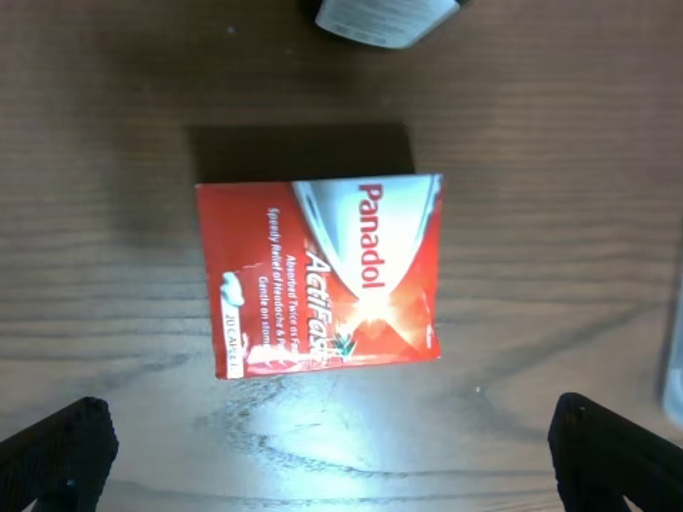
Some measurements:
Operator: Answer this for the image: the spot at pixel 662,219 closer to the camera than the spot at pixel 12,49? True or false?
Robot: False.
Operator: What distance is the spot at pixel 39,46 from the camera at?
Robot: Around 15.8 centimetres.
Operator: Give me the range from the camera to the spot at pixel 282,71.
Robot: Around 17.7 centimetres.
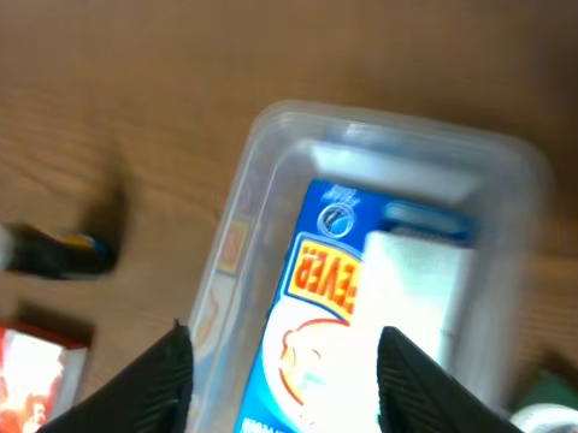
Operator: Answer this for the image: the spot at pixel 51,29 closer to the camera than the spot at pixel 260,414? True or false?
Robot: False.
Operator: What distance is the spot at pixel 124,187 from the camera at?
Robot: Around 32.5 centimetres.
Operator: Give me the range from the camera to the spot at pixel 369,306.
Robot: Around 20.7 centimetres.
